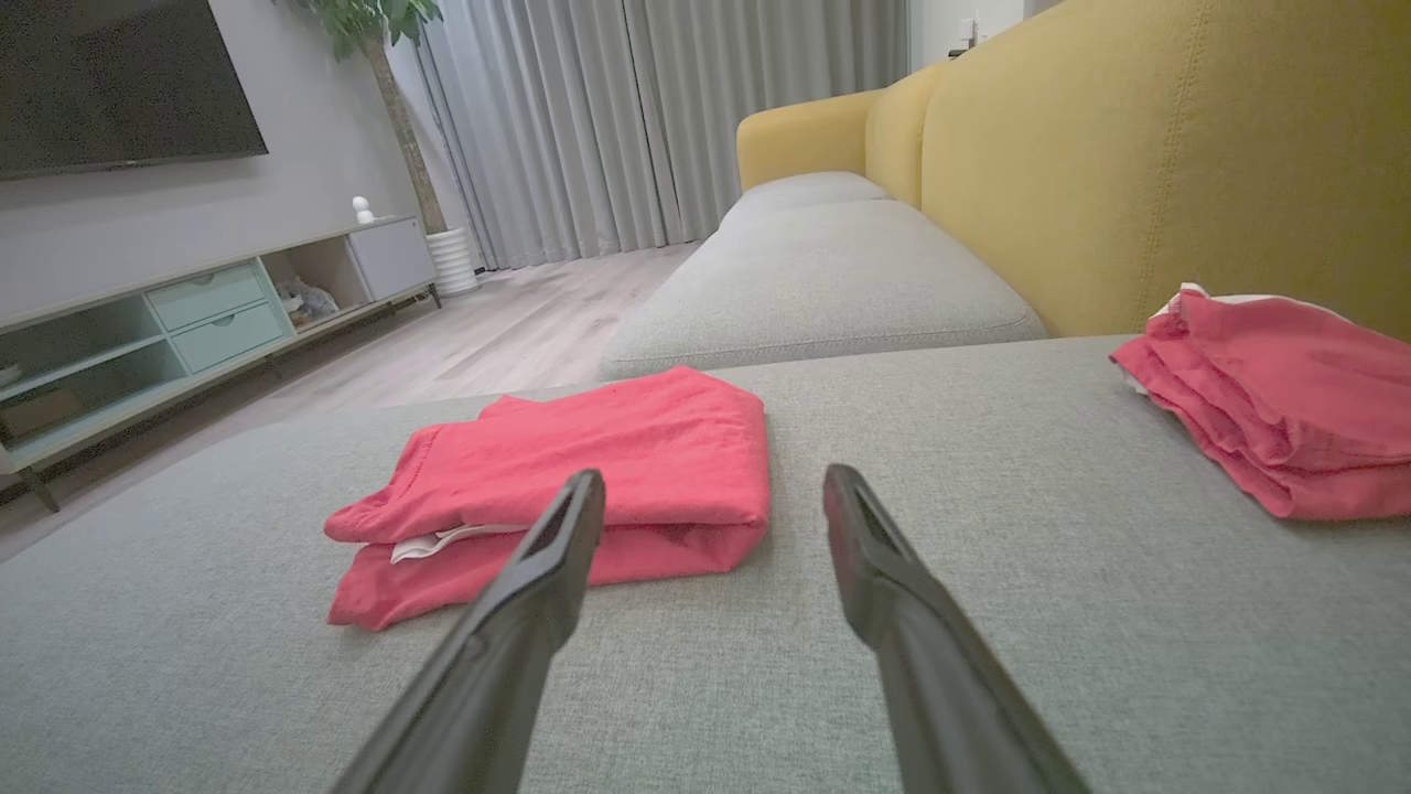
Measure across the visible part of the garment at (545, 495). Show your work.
True span ~ 21.4 cm
Opposite edges: (325, 533), (766, 458)
Span in the image = sqrt((766 - 325)**2 + (533 - 458)**2) = 447 px
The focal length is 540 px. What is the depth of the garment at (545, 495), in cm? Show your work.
Distance from the camera = focal length * true span / span in the image = 540 * 21.4 / 447 = 25.9 cm
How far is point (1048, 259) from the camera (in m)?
0.68
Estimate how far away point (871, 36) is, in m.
2.96
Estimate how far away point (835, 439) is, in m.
0.32
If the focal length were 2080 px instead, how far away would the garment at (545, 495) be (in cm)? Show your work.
Distance from the camera = focal length * true span / span in the image = 2080 * 21.4 / 447 = 99.6 cm
